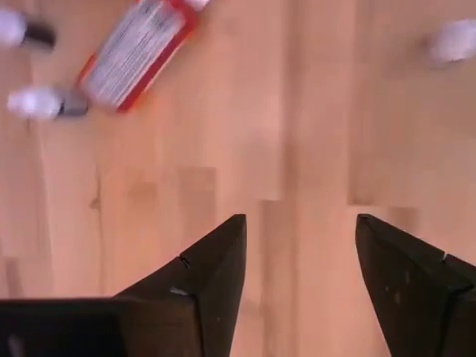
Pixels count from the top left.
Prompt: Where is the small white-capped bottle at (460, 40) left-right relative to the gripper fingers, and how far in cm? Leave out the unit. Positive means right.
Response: 8.0

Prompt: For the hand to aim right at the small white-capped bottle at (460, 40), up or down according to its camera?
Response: up

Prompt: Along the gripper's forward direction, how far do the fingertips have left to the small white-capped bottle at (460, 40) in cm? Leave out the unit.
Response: 7.8

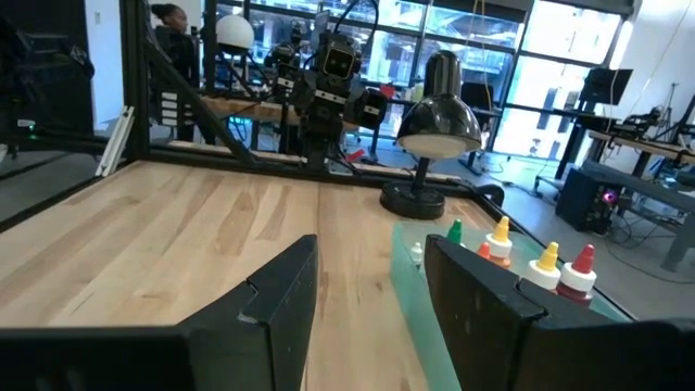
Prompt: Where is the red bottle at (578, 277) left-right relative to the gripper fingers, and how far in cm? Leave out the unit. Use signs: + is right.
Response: 19.9

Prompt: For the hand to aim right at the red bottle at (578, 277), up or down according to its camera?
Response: down

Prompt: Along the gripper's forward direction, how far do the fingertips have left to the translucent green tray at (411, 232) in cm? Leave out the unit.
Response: 30.7

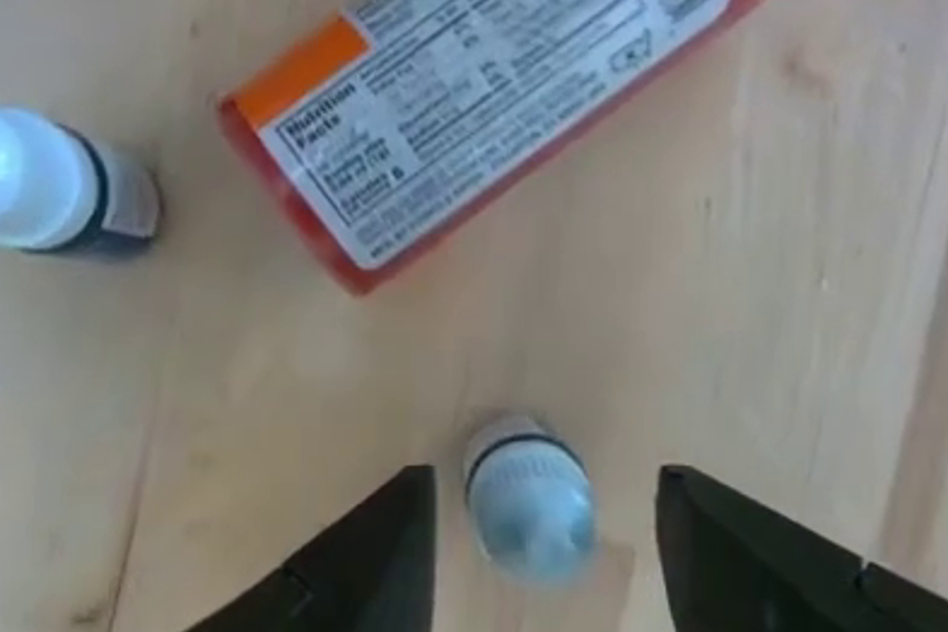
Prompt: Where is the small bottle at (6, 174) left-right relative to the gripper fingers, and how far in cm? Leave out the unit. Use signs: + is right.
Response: -6.7

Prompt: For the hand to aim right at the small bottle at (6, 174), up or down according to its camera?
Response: up

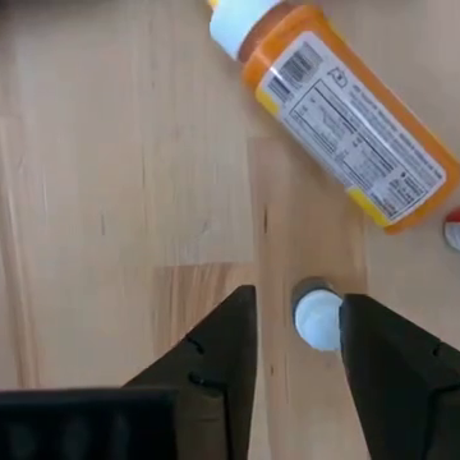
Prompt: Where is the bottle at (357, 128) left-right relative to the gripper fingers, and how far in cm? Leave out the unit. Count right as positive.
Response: 1.8

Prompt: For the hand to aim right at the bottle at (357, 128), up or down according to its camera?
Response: up

